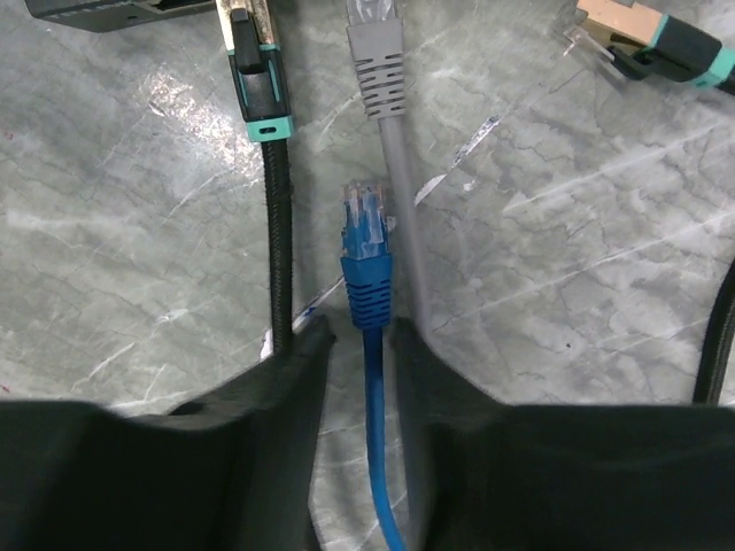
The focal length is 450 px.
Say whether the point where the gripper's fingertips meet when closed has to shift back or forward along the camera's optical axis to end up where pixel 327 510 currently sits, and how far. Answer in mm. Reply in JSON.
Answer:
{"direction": "forward", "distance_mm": 32}

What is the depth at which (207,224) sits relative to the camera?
137mm

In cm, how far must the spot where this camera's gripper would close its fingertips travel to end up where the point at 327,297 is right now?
1.5

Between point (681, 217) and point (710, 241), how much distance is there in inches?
0.55

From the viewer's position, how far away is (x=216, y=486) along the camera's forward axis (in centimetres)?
5.5

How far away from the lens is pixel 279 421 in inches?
3.02

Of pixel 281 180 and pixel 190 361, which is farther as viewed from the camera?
pixel 190 361

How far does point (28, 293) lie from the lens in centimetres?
14.4

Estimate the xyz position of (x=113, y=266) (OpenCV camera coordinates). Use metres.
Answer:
(-0.083, -0.002, 0.142)

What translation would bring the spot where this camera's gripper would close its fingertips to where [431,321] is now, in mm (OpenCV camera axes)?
(24, -2, 1)

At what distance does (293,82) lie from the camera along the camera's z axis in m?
0.123

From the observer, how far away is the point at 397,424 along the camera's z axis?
0.166m

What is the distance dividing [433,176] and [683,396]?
125 mm

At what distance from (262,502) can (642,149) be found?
0.134m

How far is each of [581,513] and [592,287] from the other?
0.131 metres

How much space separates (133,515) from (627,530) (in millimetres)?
39

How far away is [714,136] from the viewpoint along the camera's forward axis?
0.427 feet

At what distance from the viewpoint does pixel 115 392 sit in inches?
6.26

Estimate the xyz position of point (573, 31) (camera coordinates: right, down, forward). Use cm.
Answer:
(5.3, -6.4, 11.9)

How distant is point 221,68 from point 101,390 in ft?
0.387

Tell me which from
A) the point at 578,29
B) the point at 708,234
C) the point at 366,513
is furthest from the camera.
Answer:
the point at 366,513

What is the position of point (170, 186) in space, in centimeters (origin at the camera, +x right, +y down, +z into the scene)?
(-6.1, -2.6, 13.3)

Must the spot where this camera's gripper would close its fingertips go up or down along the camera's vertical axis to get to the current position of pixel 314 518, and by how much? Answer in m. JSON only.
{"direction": "down", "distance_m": 0.081}

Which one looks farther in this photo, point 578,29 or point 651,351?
point 651,351

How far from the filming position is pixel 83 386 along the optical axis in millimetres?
158

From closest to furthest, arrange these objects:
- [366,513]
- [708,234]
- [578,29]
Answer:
[578,29], [708,234], [366,513]

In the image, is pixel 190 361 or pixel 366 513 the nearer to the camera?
pixel 190 361
